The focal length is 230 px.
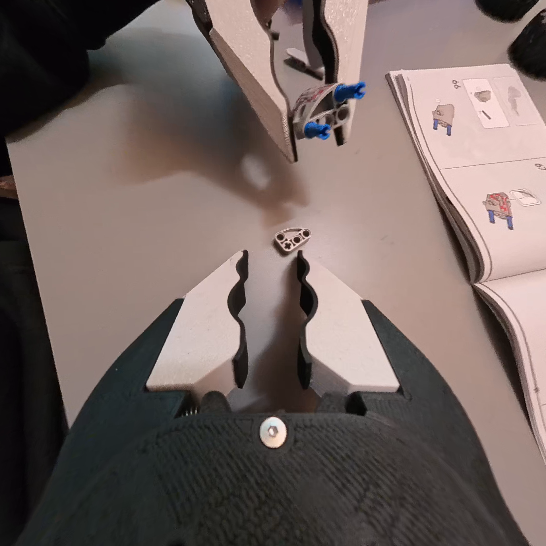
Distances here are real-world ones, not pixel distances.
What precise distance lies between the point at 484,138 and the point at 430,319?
16.6 centimetres

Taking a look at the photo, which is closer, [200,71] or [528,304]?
[528,304]

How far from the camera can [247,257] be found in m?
0.137

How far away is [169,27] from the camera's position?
0.657 ft

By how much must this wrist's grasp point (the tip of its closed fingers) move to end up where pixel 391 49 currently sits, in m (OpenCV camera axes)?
(0.111, -0.194, 0.062)

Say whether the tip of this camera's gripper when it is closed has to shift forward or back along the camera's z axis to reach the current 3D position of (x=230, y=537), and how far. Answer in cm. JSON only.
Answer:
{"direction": "back", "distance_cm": 11.5}

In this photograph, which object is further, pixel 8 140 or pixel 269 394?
pixel 8 140

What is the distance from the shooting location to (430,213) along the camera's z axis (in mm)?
175

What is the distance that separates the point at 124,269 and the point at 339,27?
0.170 meters

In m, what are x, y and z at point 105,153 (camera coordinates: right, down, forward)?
(-0.122, -0.087, 0.167)

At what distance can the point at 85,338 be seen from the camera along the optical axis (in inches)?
5.35

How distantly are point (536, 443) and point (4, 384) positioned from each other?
0.318 meters

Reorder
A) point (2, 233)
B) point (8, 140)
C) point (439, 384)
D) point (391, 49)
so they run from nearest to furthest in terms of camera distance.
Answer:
point (439, 384)
point (8, 140)
point (2, 233)
point (391, 49)

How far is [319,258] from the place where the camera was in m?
0.160

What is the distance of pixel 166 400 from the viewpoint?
0.059 meters

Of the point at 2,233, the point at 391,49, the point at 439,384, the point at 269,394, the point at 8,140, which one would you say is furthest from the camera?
the point at 391,49

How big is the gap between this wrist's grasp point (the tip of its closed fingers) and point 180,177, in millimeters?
88

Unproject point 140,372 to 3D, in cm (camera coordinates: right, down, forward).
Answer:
(-3.8, 2.9, 6.5)

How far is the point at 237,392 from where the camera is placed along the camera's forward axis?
0.444 ft

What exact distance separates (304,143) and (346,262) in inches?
3.99

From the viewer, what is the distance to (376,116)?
0.194m

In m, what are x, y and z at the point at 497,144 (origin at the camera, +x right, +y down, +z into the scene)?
(0.189, -0.109, 0.193)

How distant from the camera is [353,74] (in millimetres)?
108

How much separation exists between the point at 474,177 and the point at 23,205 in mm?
327

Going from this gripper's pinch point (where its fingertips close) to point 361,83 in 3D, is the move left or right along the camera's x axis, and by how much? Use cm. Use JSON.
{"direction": "right", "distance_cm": 3.2}

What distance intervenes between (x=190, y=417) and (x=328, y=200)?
0.159 metres
